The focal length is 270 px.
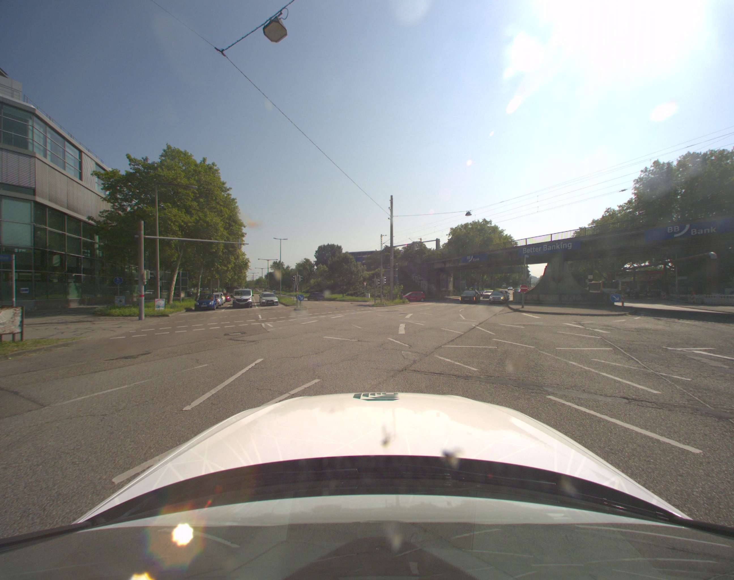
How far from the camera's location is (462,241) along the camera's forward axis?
6972 centimetres

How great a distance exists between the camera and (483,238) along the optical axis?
68632 millimetres

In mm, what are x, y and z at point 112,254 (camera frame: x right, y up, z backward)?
(-22914, 2955, -24265)

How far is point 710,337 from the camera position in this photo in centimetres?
955

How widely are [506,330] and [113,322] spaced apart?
828 inches

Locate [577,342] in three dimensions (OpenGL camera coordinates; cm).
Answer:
(609, -159, -815)

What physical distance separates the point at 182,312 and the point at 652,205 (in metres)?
68.3

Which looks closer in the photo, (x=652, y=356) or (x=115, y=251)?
(x=652, y=356)

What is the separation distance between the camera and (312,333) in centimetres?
1107

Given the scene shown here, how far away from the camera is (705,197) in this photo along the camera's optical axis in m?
39.9

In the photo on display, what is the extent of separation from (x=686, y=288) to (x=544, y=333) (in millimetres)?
57458

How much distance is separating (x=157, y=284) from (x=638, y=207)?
69.6 m

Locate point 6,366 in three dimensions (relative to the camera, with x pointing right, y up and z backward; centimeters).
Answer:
(-958, -201, -719)

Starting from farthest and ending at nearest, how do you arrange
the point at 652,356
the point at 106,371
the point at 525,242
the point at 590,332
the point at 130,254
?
1. the point at 525,242
2. the point at 130,254
3. the point at 590,332
4. the point at 652,356
5. the point at 106,371

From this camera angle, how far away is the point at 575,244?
26540 mm

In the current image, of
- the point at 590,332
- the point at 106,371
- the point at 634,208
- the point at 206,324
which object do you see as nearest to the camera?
the point at 106,371

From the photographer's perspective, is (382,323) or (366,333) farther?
(382,323)

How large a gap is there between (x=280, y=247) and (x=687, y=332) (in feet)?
150

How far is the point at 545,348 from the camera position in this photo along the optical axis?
7.41 m

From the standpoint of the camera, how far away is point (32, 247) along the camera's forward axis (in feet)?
75.8

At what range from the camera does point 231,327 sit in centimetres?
1364

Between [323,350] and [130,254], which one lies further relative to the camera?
[130,254]

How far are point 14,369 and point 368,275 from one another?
201ft
